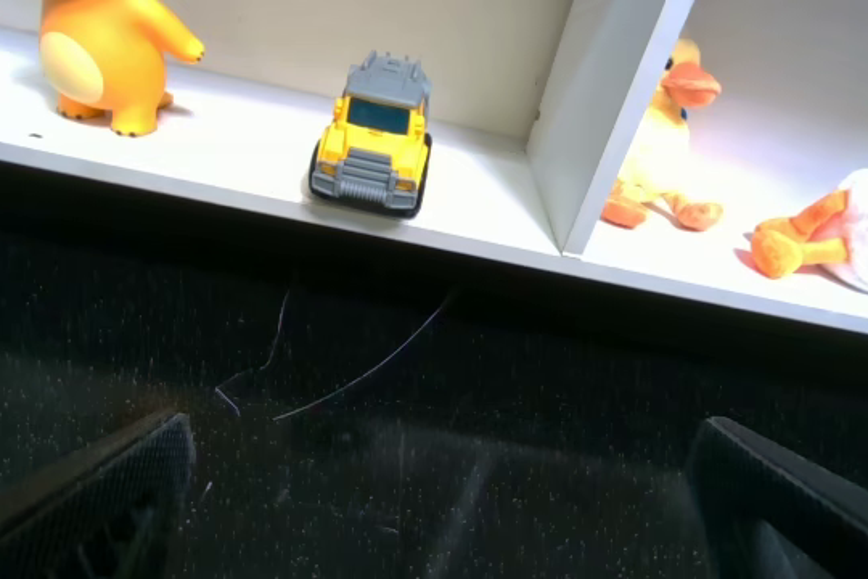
Q1. To push the yellow duck plush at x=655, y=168 away from the yellow toy truck, which side of the yellow duck plush does my hand go on, left or right, from the camera's view?
A1. left

Q2. If the robot pushed the yellow toy truck sideways toward the yellow duck plush, would it push to the left or right, as seen by the camera?
A2. right

